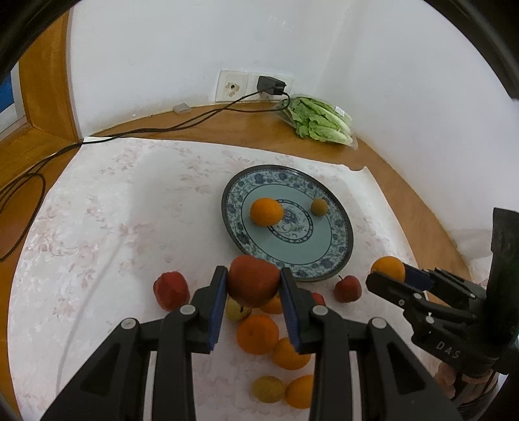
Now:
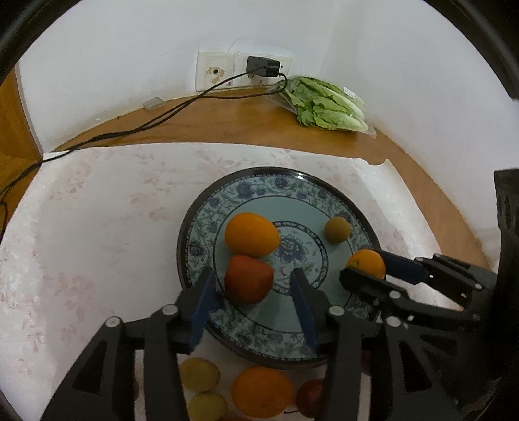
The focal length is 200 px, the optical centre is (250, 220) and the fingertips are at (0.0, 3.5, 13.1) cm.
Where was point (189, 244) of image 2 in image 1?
[227, 205]
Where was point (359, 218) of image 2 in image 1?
[336, 203]
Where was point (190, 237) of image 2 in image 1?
[228, 201]
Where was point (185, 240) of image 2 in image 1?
[225, 202]
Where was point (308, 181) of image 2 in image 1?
[301, 176]
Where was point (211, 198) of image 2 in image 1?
[238, 181]
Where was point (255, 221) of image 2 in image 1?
[266, 198]
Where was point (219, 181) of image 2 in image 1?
[243, 171]
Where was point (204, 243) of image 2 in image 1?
[236, 206]
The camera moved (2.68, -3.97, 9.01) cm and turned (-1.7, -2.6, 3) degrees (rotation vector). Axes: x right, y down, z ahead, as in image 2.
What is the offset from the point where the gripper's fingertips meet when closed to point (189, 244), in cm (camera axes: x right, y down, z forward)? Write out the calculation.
In image 1: (227, 205)
Lens distortion: small
Corrected for the turn = (227, 205) rotated by (1.7, 2.6, -3) degrees = (235, 200)
Shift in x = 235 − 189 = 46 px
Pixels from centre = 235 − 250 = -15 px
Depth = (focal length × move right − pixels from centre × move ahead) ÷ shift = (200 × 2.68 − (-15) × 9.01) ÷ 46 = (536 − (-135.15)) ÷ 46 = 671.15 ÷ 46 = 14.6 cm
Right of the camera ≈ -4.7 cm
Down from the camera ≈ 1.8 cm
From the fingertips = (right, down, depth) − fingertips = (-4.7, 1.8, 14.6) − (0.0, 3.5, 13.1) = (-4.7, -1.7, 1.5) cm
Between the fingers? no
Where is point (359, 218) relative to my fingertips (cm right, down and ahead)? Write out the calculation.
In image 1: (336, 203)
Lens distortion: too large to triangulate
Depth ≈ 17.9 cm
Right of the camera ≈ 11.0 cm
Down from the camera ≈ -0.3 cm
From the fingertips = (right, down, depth) − fingertips = (11.0, -0.3, 17.9) − (0.0, 3.5, 13.1) = (11.0, -3.8, 4.8) cm
Between the fingers? no
